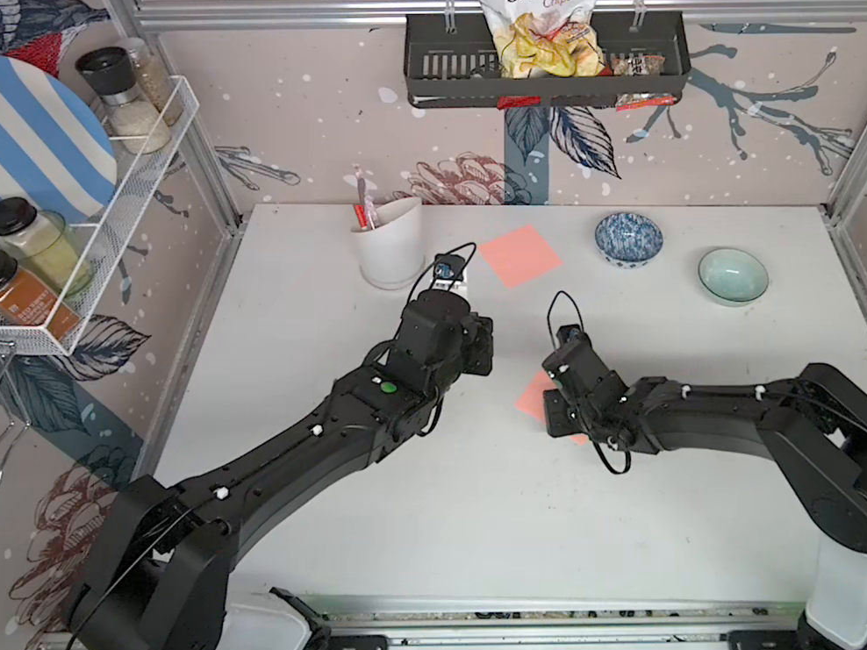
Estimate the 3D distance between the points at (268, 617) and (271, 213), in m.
0.830
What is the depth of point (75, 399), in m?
0.854
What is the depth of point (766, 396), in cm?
56.3
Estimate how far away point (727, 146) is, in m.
1.203
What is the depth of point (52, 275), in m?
0.678
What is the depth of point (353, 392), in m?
0.610
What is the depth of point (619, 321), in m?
1.080
